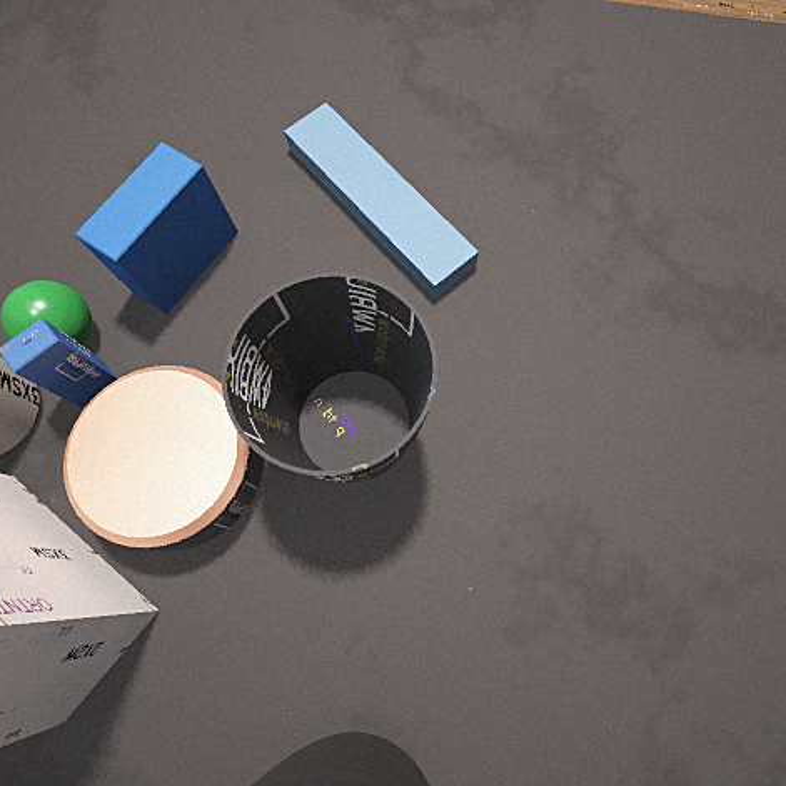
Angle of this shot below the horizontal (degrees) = 72
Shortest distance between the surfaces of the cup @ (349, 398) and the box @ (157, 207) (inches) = 3
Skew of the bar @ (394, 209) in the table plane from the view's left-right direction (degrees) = 50
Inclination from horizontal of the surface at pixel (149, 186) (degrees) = 0
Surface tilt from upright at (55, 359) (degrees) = 0
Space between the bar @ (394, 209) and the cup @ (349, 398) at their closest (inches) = 2
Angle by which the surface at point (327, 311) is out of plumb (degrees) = 7
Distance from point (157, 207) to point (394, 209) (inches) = 5
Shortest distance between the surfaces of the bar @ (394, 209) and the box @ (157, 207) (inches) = 2
